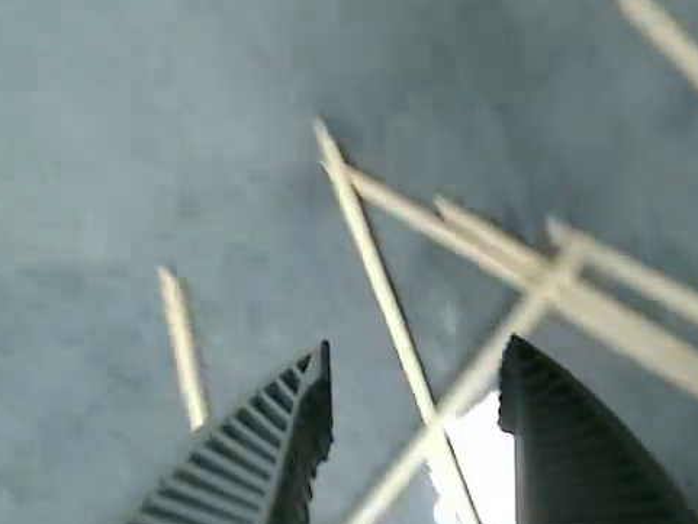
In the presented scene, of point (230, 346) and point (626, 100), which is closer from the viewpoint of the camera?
point (626, 100)

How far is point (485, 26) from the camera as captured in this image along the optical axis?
22.1cm

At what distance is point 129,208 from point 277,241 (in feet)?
0.202

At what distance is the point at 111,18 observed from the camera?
257 millimetres

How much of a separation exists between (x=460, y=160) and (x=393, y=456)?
0.114 metres

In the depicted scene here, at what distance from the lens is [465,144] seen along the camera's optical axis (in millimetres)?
227

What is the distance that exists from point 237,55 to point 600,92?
0.130 meters

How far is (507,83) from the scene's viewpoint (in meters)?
0.221

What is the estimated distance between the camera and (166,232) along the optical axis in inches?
10.17

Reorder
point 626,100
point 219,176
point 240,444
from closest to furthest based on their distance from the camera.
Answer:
point 240,444 < point 626,100 < point 219,176

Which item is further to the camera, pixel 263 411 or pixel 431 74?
pixel 431 74

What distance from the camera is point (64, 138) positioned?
0.267 metres

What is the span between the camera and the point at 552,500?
0.086 meters

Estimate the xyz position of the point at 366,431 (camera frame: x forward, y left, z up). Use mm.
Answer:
(250, -7, -65)

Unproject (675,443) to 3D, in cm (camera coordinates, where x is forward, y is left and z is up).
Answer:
(22.4, -11.4, -6.3)

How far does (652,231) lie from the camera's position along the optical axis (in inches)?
8.50

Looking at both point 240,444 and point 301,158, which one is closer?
point 240,444

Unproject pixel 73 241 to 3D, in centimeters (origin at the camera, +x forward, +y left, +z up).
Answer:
(26.9, 11.0, 0.8)

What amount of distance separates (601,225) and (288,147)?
11.5cm

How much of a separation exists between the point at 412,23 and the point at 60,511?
246mm

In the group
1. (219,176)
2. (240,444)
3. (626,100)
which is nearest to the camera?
(240,444)

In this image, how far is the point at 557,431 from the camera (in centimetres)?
10.0

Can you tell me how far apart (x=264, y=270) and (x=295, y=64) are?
0.077m
